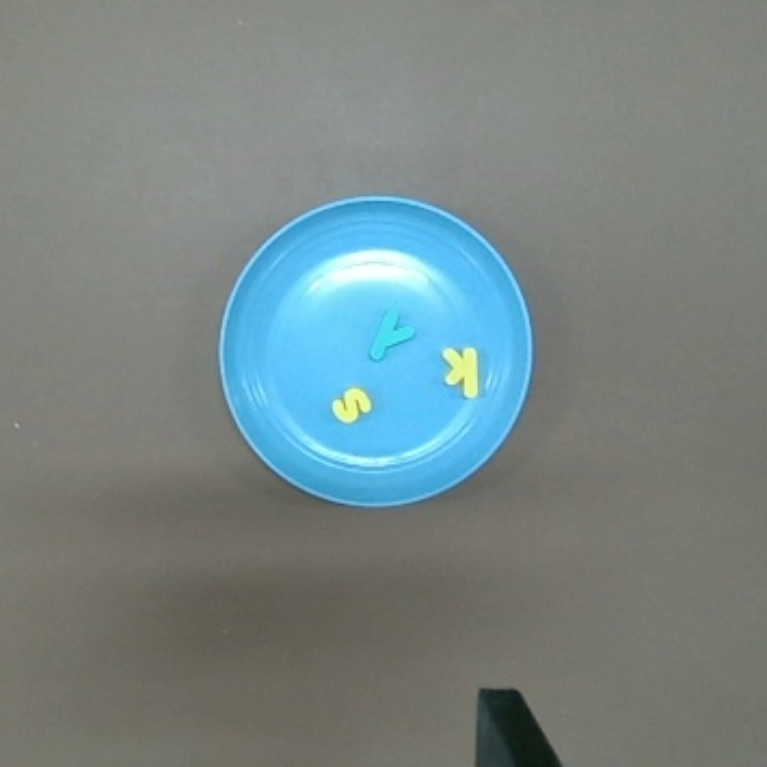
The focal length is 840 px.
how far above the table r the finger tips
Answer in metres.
0.40
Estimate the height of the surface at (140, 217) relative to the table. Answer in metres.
0.00
